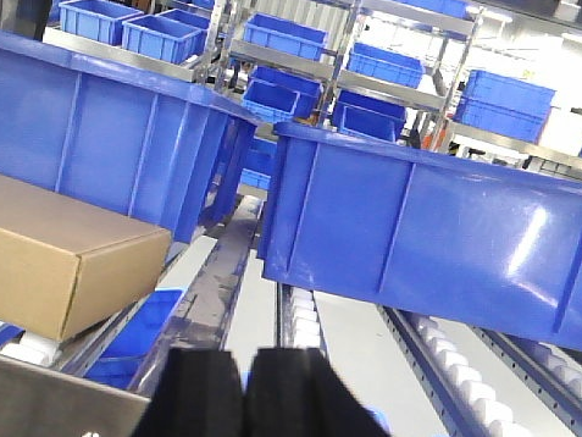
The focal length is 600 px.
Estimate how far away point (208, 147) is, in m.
0.551
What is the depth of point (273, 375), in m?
0.100
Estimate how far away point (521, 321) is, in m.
0.653
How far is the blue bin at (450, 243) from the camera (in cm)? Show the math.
Physical size ≈ 16.9 cm
Opposite edges: (435, 314), (469, 161)
Apparent size = √((469 - 435)² + (314 - 161)²) = 157 px
Distance = focal length · physical size / apparent size = 600 · 16.9 / 157 = 64.6 cm
